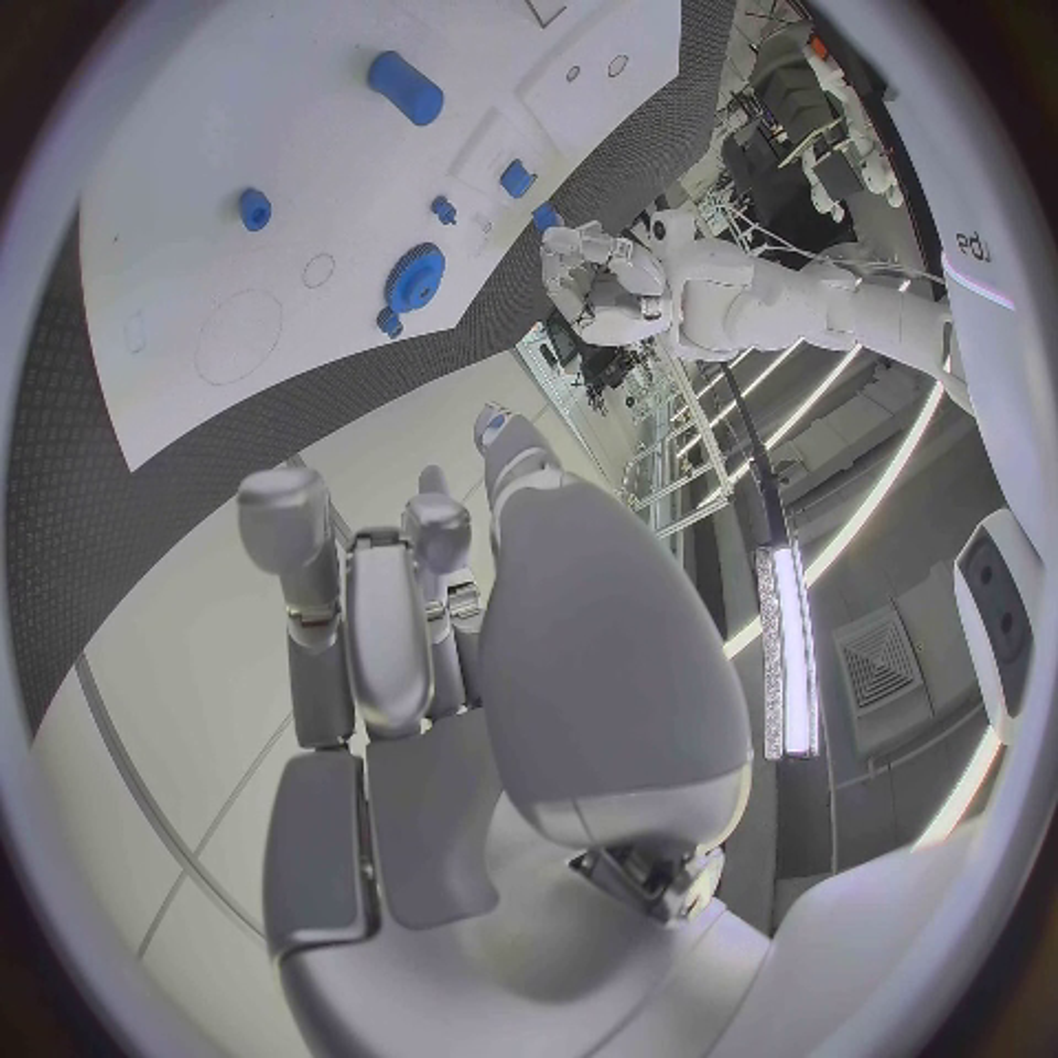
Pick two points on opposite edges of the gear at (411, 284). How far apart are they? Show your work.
Physical span ≈ 6.1 cm
Edge pixels: (394, 311), (437, 247)
Apparent span = sqrt((437 - 394)^2 + (311 - 247)^2) = 77 px
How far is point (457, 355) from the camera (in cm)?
52.9
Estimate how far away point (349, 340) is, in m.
0.236
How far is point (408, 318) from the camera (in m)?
0.291
